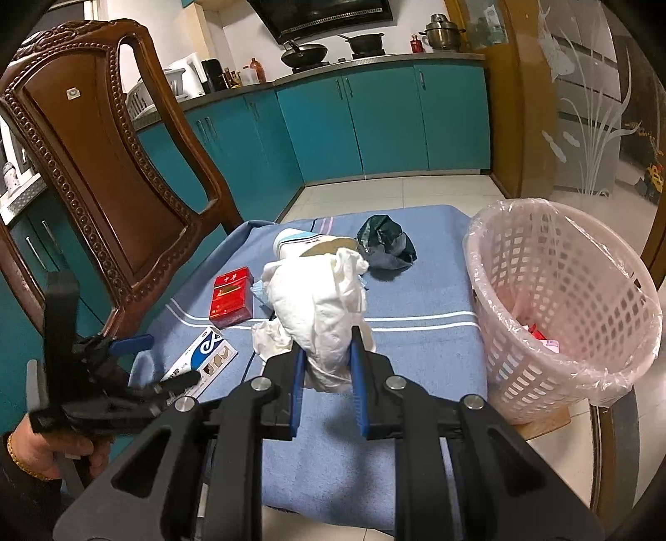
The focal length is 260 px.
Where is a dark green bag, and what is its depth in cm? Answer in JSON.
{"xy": [387, 246], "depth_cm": 28.1}
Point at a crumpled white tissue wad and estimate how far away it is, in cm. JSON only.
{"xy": [320, 300], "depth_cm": 10.6}
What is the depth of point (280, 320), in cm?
11.2
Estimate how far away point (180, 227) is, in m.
0.360
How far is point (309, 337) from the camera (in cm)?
10.4
